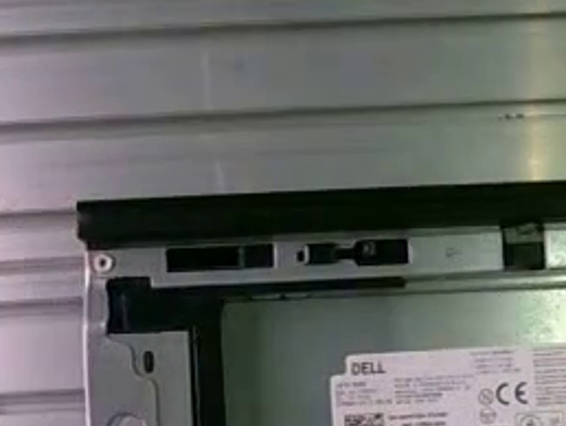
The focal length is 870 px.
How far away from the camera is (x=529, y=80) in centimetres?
41.1

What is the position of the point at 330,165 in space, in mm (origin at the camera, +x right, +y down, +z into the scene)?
(21, -20, 397)

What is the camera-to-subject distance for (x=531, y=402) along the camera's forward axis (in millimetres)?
225

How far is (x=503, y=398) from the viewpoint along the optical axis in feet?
0.737

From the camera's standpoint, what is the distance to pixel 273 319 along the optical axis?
223 mm

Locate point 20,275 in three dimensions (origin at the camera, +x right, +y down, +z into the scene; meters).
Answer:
(-0.115, 0.027, 0.376)

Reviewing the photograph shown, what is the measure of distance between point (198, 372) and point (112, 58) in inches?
8.79

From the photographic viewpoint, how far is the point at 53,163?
38.6 cm

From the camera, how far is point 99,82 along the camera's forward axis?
0.395 metres

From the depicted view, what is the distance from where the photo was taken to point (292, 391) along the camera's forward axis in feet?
0.723

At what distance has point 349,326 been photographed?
22.5 centimetres

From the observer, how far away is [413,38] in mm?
410

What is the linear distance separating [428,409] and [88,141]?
223 mm

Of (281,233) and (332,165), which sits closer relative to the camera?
(281,233)

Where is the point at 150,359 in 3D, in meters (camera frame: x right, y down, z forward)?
(-0.032, 0.035, 0.207)

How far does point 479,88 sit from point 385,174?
5.8 cm

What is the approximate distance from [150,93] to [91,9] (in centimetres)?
4.6

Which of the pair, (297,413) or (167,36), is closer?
(297,413)

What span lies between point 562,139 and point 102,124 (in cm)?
20.7

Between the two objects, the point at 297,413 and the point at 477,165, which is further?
the point at 477,165

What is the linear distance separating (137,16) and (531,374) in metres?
0.253
